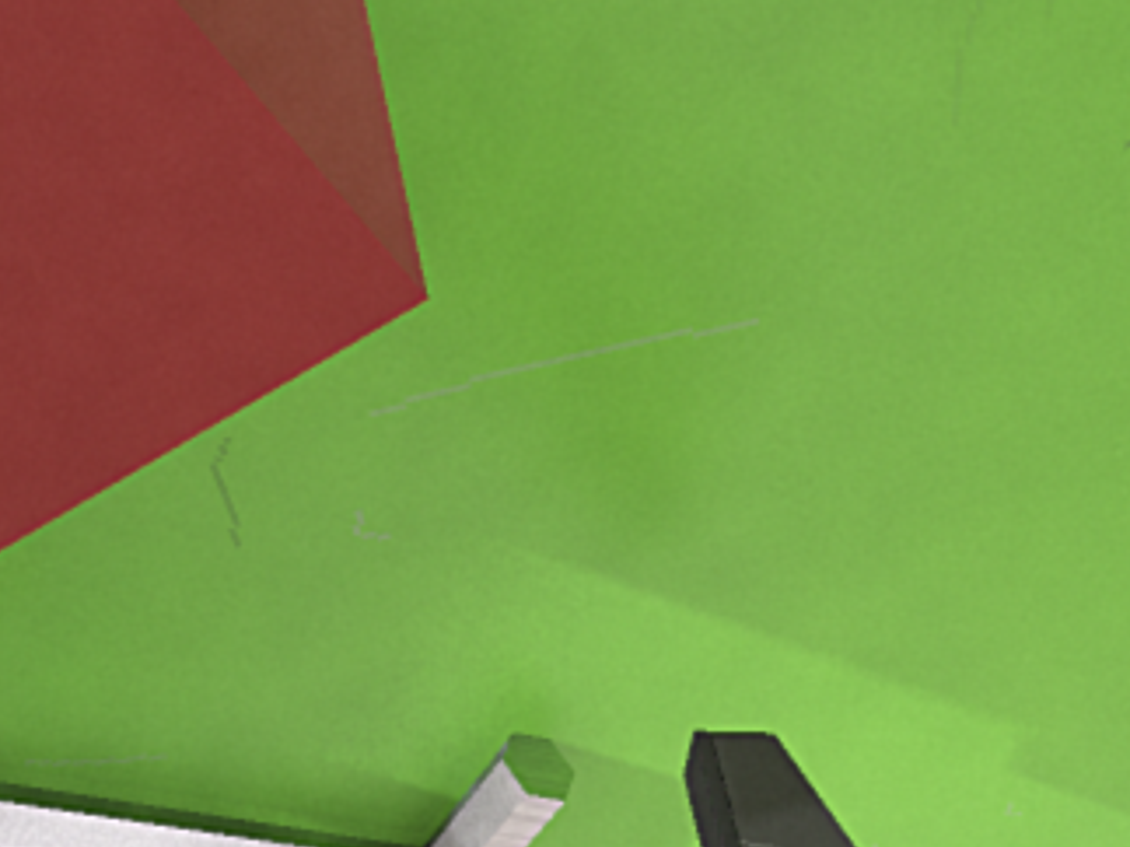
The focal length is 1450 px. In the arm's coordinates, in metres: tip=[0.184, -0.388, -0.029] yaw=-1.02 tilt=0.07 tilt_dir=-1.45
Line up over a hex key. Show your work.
Hex key: at (232, 845)
Where the gripper would land: (320, 647)
Offset right in the image ≈ -0.011 m
Offset up in the image ≈ -0.027 m
Image right, in the arm's axes = (cos(yaw), sin(yaw)) = (cos(-1.02), sin(-1.02)) = (0.523, -0.852)
Image up, in the arm's axes = (-sin(yaw), cos(yaw)) = (0.852, 0.523)
Move = offset right × image right + offset up × image up = -0.011 × (0.523, -0.852) + (-0.027) × (0.852, 0.523) = (-0.029, -0.005) m
Target = tip + move = (0.184, -0.388) + (-0.029, -0.005) = (0.155, -0.393) m
Length of the move = √((-0.029)² + (-0.005)²) = 0.029 m
Lined up already (within 0.02 m)? 0.029 ≥ 0.02, so no
